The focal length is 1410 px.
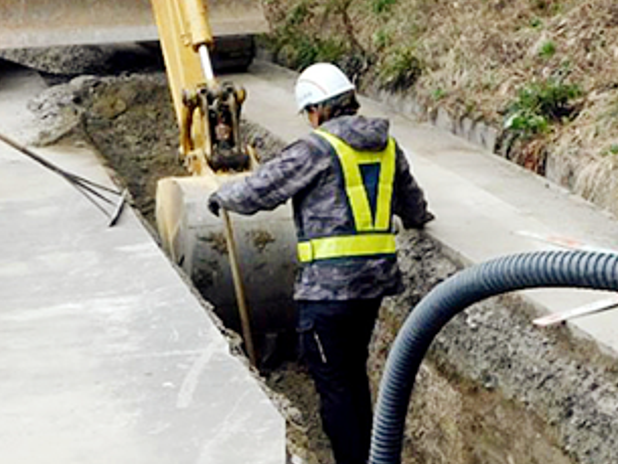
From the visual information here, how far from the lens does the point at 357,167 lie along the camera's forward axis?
17.8 ft

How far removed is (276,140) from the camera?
29.3 feet

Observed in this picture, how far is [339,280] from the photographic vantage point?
5.50 m

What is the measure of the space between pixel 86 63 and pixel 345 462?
6724 mm

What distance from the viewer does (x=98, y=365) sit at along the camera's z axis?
5.18 m

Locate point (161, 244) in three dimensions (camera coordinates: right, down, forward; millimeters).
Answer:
(-748, 60, 7156)

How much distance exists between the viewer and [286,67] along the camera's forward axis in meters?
11.8

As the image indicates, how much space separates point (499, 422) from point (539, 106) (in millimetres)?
3269

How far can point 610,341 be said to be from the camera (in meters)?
5.34

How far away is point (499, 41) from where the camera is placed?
9.84 m

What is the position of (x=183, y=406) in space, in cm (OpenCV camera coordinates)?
(-42, 59, 478)

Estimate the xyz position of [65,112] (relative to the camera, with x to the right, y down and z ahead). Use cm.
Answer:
(-168, -83, 974)

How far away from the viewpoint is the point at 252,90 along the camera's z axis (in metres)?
10.6

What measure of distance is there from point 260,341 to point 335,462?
95 centimetres

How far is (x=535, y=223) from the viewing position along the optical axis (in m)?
7.07

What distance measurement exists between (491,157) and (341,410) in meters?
3.38
